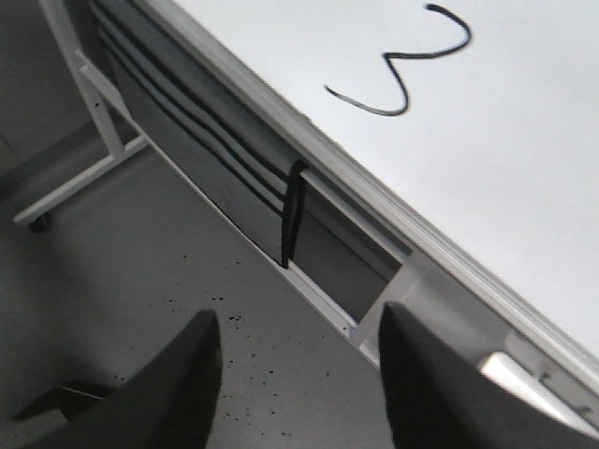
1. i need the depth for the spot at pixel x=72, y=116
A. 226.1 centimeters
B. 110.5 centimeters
B
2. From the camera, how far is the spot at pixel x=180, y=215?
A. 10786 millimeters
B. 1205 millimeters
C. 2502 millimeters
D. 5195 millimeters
B
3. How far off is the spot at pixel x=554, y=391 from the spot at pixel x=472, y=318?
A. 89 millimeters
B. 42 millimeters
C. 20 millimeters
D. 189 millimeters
A
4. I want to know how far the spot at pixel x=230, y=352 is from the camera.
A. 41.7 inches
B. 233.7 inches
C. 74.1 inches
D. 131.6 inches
A
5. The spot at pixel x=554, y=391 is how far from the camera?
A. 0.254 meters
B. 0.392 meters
B
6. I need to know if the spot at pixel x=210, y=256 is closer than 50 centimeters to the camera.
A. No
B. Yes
A
